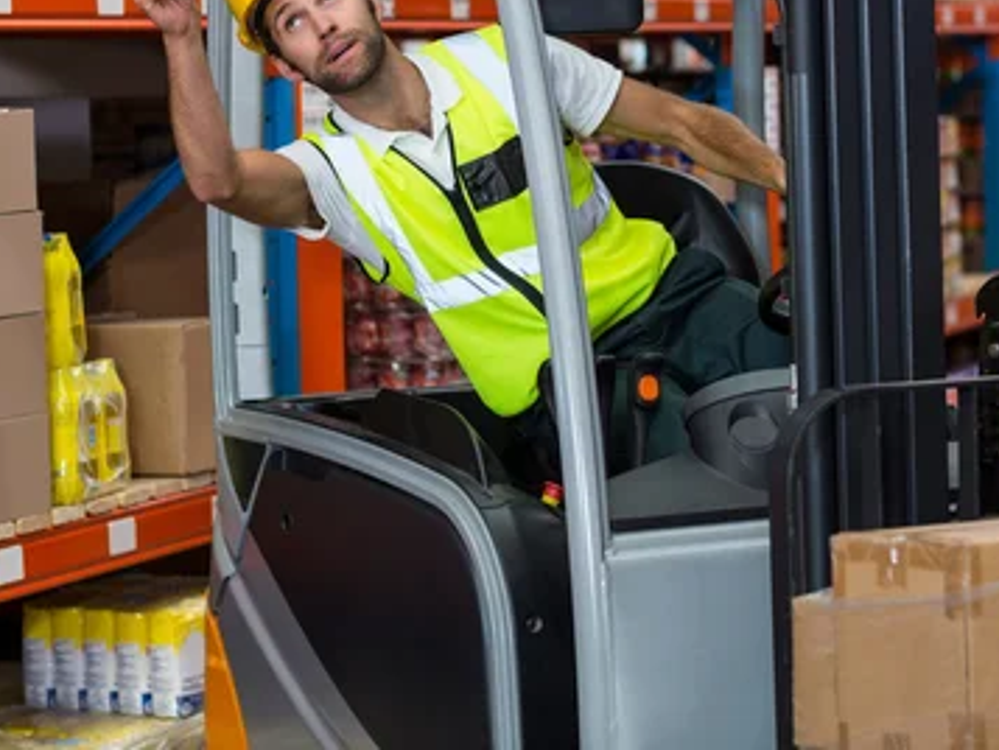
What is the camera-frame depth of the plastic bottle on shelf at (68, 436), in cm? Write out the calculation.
Edges: (66, 367), (71, 506)
Actual size across the view ≈ 28.2 cm
Size in pixels = √((71 − 66)² + (506 − 367)²) = 139 px
Focal length ≈ 2350 px
Depth = focal length × actual size / size in pixels = 2350 × 28.2 / 139 = 476.8 cm
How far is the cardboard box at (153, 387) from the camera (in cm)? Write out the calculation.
Edges: (155, 318), (155, 477)
Actual size across the view ≈ 34.4 cm
Size in pixels = 477 − 318 = 159 px
Depth = focal length × actual size / size in pixels = 2350 × 34.4 / 159 = 508.4 cm
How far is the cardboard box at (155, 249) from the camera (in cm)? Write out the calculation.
Edges: (137, 178), (137, 317)
Actual size across the view ≈ 33.1 cm
Size in pixels = 317 − 178 = 139 px
Depth = focal length × actual size / size in pixels = 2350 × 33.1 / 139 = 559.6 cm
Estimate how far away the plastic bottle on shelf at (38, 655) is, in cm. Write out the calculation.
Edges: (39, 602), (38, 708)
Actual size across the view ≈ 23.3 cm
Size in pixels = √((39 − 38)² + (708 − 602)²) = 106 px
Depth = focal length × actual size / size in pixels = 2350 × 23.3 / 106 = 516.6 cm
